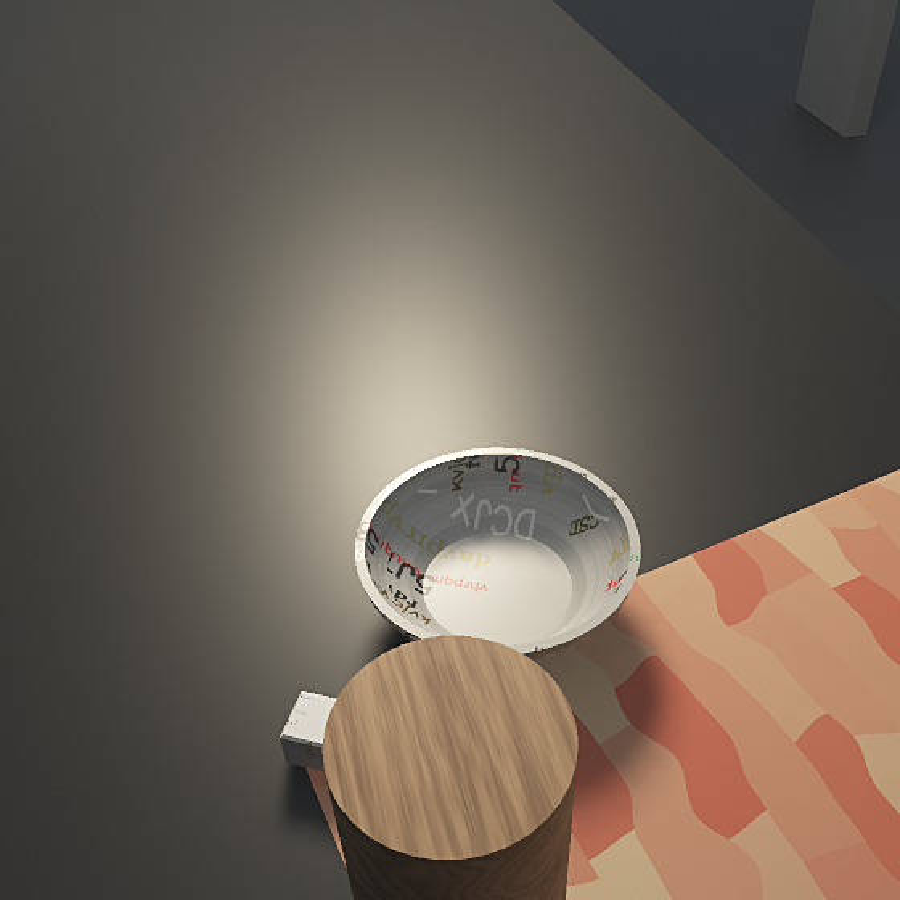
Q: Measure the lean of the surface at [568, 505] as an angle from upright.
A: 40°.
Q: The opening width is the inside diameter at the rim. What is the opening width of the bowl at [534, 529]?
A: 8.1cm.
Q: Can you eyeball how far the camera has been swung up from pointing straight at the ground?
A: 50°.
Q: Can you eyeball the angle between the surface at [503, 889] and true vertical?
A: 0°.
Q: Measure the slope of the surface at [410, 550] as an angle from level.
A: 40°.
